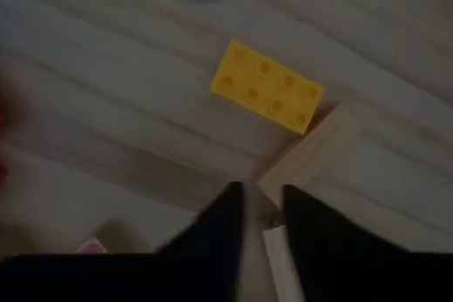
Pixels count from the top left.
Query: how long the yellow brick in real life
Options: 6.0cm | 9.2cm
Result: 6.0cm
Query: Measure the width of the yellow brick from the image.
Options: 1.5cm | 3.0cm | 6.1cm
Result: 3.0cm
